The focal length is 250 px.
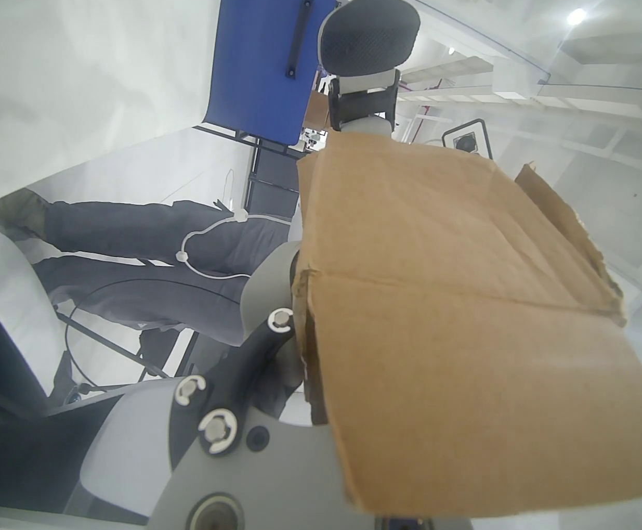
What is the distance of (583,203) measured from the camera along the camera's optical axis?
13.694 feet

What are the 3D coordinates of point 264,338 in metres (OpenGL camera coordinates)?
(-0.018, -0.024, -0.080)

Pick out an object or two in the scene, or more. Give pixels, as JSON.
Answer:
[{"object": "carton", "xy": [448, 315]}]

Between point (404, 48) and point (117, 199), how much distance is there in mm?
1514

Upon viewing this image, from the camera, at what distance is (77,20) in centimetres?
16.0

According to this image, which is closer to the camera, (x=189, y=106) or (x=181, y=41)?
(x=181, y=41)

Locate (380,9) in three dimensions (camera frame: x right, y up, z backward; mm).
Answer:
(32, 138, -127)

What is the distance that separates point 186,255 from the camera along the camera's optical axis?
0.758m

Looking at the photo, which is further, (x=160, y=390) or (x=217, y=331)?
(x=217, y=331)

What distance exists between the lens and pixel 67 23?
152mm

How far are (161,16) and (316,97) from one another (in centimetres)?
49.3

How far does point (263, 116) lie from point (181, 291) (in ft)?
1.678

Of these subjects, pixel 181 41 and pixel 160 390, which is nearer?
pixel 181 41

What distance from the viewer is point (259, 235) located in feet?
2.550

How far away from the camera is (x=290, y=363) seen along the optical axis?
84mm

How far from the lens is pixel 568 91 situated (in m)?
4.078

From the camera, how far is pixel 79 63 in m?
0.177

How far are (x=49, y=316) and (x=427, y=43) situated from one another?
7891 mm
